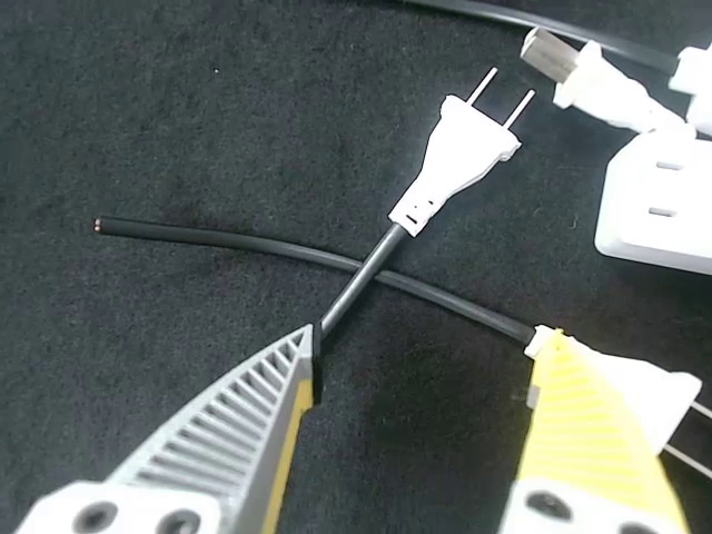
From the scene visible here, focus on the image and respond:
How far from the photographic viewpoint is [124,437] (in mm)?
152

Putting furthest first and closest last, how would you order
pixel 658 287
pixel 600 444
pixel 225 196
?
pixel 225 196
pixel 658 287
pixel 600 444

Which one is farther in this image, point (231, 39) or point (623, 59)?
point (231, 39)

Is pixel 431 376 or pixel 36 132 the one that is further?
pixel 36 132

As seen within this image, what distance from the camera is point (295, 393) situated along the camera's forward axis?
106 mm

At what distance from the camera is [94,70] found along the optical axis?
6.71 inches

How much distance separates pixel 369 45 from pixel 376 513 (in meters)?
0.137

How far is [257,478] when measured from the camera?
0.273ft

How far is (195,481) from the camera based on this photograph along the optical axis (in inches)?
3.14

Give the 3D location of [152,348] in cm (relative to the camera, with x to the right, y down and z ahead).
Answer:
(-5.8, 2.7, 15.5)

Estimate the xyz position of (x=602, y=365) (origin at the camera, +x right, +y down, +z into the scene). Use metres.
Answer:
(0.065, 0.027, 0.129)

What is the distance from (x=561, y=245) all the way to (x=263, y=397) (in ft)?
0.304

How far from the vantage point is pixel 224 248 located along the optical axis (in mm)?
156

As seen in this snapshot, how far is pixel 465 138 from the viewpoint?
0.451 ft

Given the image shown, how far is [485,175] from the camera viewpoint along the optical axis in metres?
0.147

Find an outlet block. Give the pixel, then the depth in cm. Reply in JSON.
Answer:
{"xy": [662, 211], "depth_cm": 12.2}

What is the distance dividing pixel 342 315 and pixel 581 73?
89 millimetres
